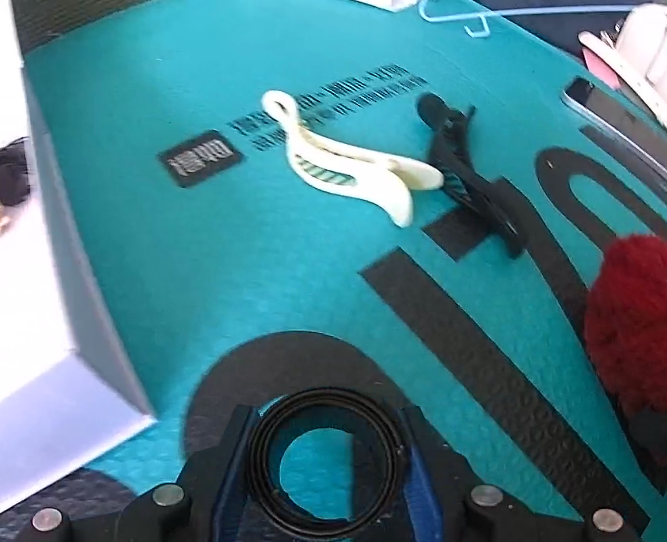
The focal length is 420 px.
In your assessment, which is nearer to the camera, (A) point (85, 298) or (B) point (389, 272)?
(A) point (85, 298)

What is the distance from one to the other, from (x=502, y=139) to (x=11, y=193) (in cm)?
30.0

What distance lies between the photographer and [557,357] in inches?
6.43

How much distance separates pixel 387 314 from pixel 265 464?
8.8 centimetres

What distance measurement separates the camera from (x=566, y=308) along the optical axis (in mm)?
178

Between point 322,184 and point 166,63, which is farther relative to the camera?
point 166,63

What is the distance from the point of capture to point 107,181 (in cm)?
20.3

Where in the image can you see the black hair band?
[328,466]

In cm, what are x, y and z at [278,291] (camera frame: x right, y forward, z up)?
(-2.3, 17.2, -0.8)

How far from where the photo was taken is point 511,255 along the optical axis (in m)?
0.183

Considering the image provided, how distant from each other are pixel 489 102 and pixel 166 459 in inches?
11.61

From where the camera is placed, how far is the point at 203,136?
226mm

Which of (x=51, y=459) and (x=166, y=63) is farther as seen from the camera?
(x=166, y=63)

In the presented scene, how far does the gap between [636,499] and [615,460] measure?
23mm

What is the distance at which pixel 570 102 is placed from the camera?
0.286 metres

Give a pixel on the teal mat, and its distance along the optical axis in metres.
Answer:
(212, 272), 0.174 metres

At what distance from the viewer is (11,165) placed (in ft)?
0.587

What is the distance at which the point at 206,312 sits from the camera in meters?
0.164

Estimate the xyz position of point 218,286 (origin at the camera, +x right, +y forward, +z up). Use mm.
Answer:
(-48, 171, -6)
